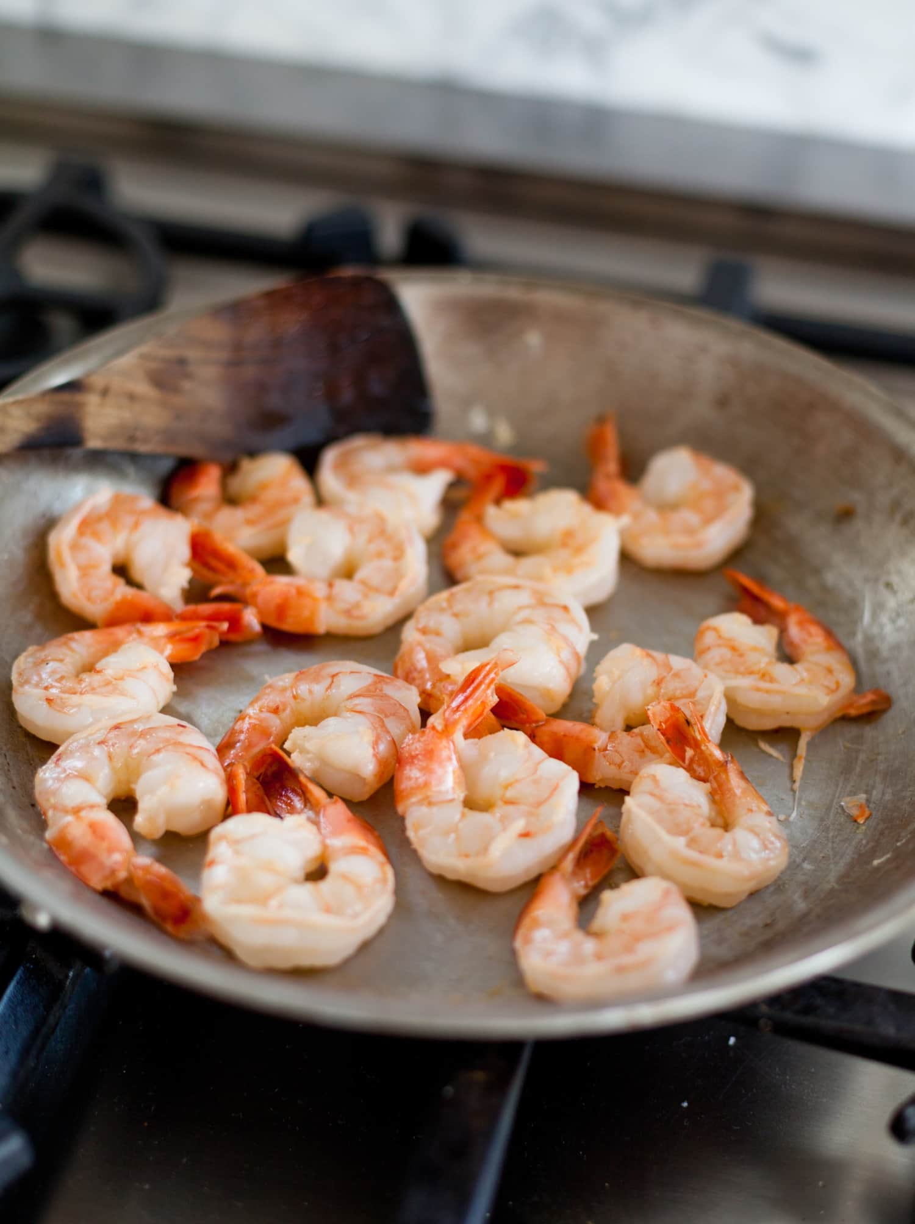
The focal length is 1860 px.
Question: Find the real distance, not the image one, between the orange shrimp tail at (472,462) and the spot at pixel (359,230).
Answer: 152 millimetres.

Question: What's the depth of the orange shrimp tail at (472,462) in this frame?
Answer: 670 millimetres.

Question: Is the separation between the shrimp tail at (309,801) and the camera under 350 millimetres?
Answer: Nope.

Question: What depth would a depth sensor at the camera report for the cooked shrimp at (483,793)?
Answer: 526 millimetres.

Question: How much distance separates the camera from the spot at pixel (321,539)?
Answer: 616 millimetres.

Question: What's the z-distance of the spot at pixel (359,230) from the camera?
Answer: 771 millimetres.

